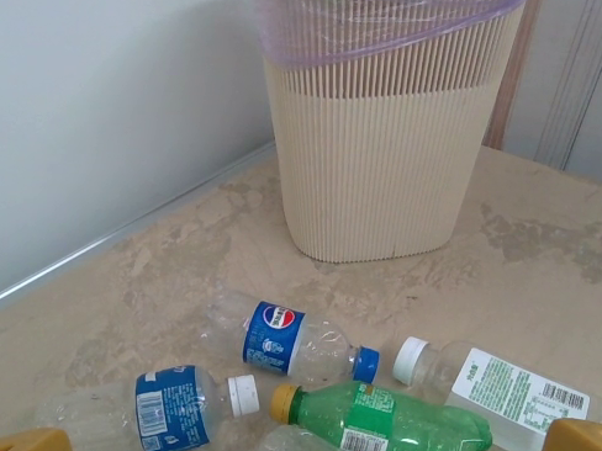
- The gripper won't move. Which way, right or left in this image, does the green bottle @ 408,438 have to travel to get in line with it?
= left
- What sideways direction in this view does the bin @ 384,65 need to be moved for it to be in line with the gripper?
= left
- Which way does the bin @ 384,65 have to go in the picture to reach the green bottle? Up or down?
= down
